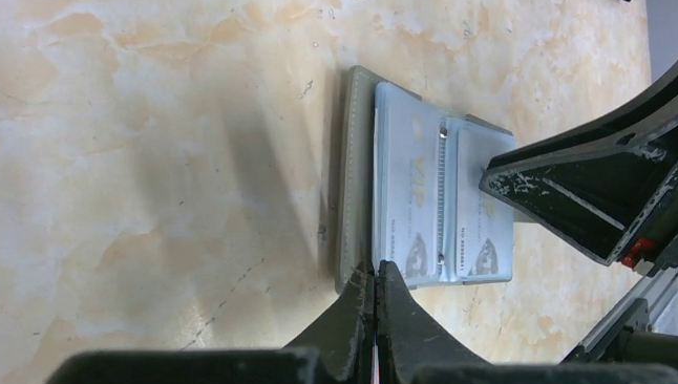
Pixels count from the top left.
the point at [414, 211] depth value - 0.22 m.
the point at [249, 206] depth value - 0.18 m.
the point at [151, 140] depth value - 0.16 m.
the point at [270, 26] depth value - 0.19 m.
